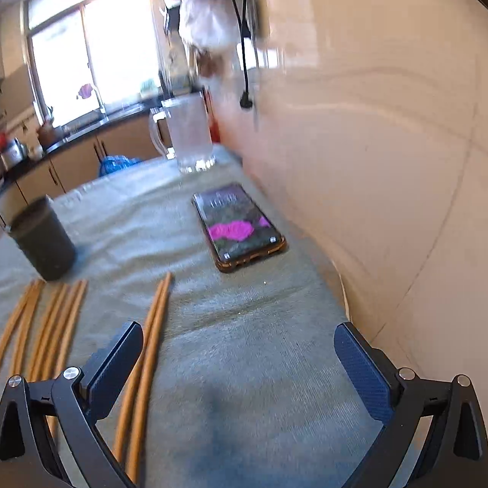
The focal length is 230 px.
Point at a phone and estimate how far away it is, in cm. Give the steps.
Location: (239, 225)
Edges: (205, 235), (264, 214)
Apparent size = √((264 - 205)² + (235 - 214)²) = 63 px
Actual size ≈ 7.7 cm
Distance = focal length · actual size / apparent size = 230 · 7.7 / 63 = 28.1 cm
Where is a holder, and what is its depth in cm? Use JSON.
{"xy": [43, 240], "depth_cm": 22.9}
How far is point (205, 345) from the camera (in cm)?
18.6
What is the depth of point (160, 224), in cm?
32.0
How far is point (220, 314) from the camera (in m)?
0.21
